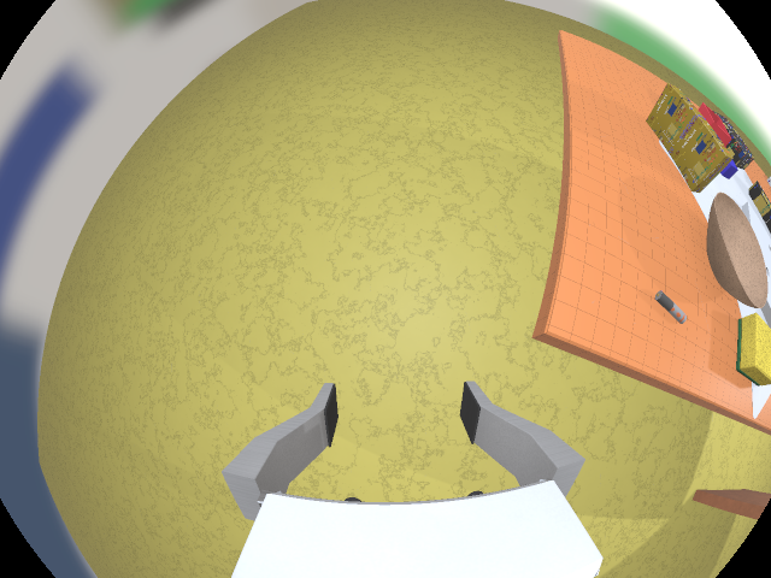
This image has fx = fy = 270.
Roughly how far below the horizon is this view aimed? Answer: 70°
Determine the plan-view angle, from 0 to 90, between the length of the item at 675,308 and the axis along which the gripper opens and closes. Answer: 36°
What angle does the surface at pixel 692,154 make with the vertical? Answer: 0°
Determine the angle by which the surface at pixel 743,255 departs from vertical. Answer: 40°
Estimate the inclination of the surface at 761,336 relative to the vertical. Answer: 88°
